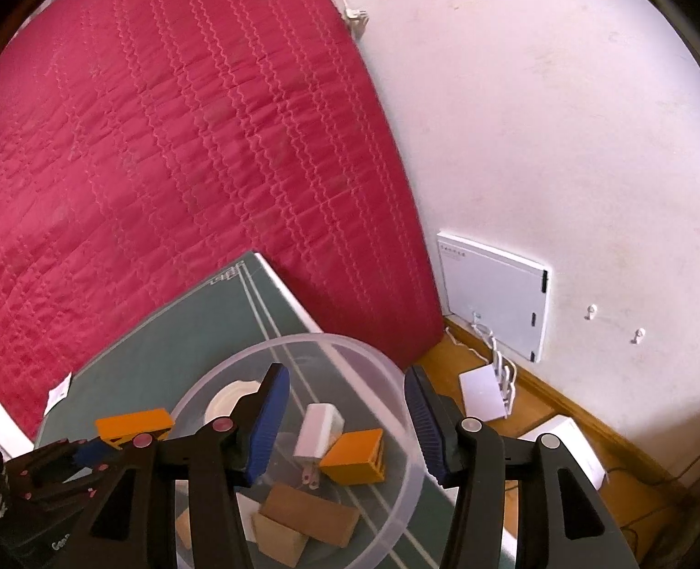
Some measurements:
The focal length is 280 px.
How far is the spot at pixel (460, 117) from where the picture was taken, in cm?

Depth: 54.4cm.

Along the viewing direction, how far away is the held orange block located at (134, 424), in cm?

Maybe 12.8cm.

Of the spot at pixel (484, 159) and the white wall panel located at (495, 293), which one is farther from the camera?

The more distant is the white wall panel located at (495, 293).

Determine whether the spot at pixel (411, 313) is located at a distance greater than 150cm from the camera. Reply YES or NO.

NO

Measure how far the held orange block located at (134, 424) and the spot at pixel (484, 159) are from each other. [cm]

It comes to 73.3cm.

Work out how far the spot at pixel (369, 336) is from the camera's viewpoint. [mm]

Roughly 914mm from the viewpoint.

